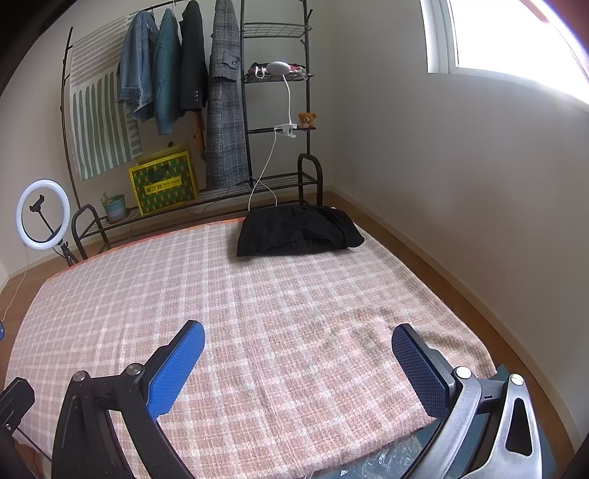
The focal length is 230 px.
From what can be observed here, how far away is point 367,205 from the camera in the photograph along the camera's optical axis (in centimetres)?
145.3

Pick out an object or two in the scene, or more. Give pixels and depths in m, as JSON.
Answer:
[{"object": "clothes rack", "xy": [245, 110], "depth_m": 0.991}]

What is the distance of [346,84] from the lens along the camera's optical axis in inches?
48.20

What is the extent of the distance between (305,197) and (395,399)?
150.7 centimetres

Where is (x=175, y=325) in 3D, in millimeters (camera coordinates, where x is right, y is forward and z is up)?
(-222, 358, -130)

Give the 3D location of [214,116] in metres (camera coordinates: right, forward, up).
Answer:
(-0.341, 0.763, 0.571)

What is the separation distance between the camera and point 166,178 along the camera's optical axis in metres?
0.957

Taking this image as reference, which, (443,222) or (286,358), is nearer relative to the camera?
(286,358)

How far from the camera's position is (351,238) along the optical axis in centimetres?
54.2

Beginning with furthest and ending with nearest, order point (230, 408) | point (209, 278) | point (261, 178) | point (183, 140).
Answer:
point (261, 178)
point (183, 140)
point (209, 278)
point (230, 408)

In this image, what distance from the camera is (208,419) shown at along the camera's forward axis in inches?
8.90

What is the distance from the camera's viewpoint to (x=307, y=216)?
0.603 m

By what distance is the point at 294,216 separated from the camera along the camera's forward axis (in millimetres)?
605

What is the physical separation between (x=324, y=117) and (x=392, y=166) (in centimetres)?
78.2

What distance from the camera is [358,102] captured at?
1204 millimetres

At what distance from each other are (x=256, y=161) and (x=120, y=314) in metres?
1.370

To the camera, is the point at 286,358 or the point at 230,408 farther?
the point at 286,358

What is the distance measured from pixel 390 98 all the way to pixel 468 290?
1.060 metres
